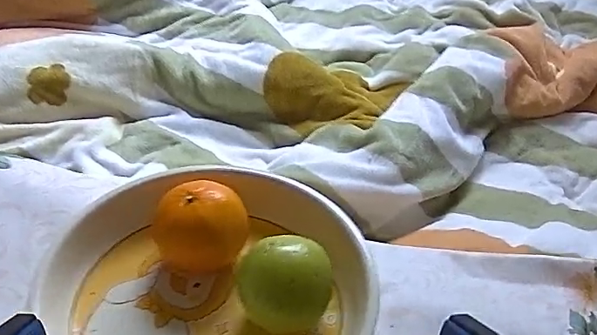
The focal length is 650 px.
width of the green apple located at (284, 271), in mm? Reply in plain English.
The width of the green apple located at (284, 271) is 50 mm.
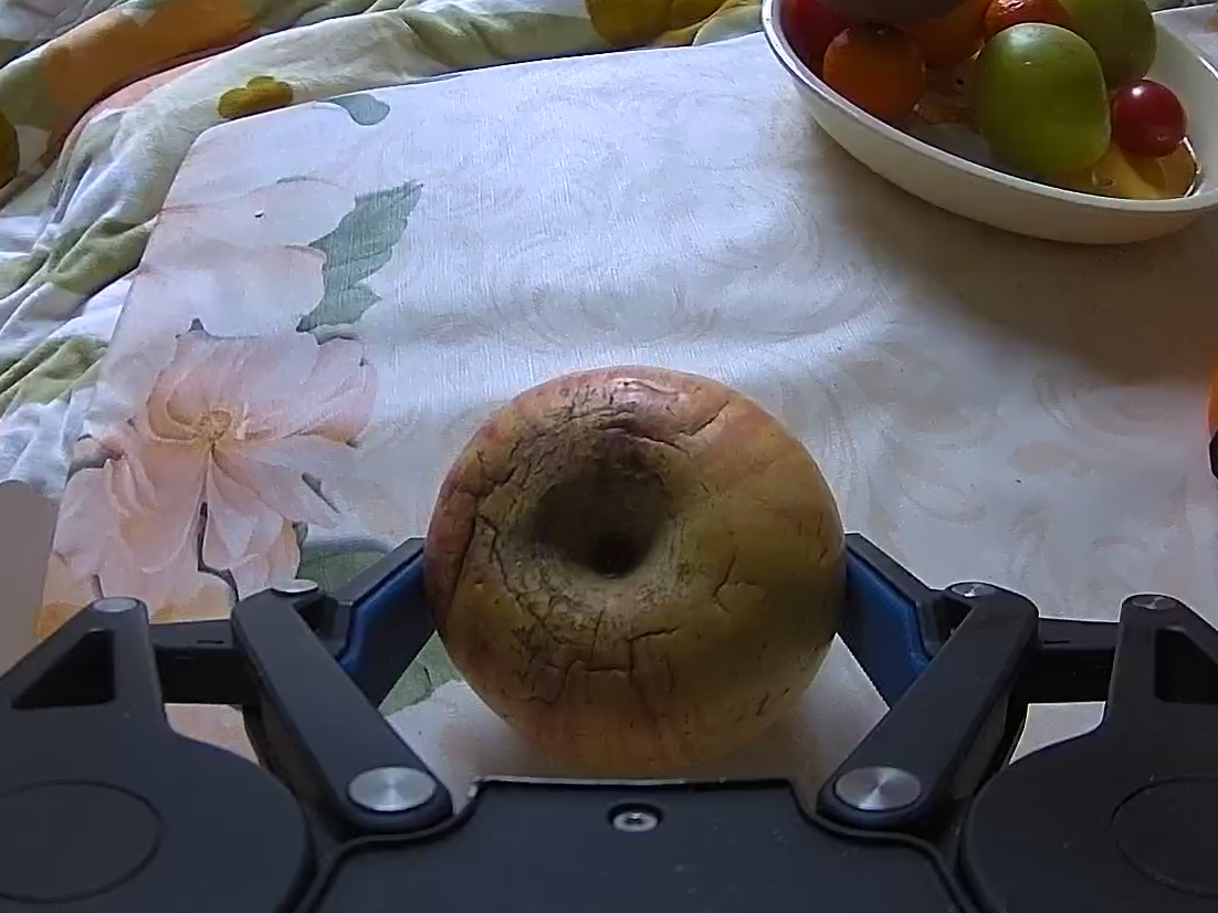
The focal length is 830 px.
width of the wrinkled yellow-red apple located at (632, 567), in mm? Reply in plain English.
The width of the wrinkled yellow-red apple located at (632, 567) is 62 mm.
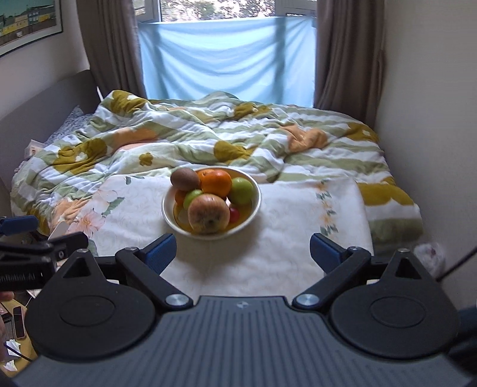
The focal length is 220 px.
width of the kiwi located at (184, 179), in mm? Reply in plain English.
The width of the kiwi located at (184, 179) is 54 mm.
